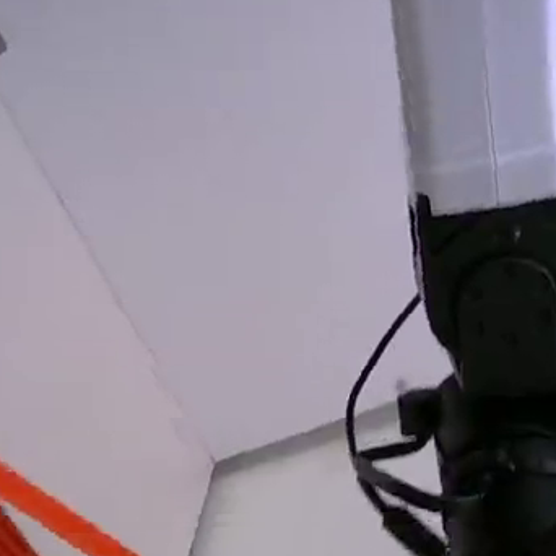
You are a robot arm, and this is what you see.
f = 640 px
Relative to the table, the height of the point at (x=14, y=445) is 0 cm.
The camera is 37 cm above the table.
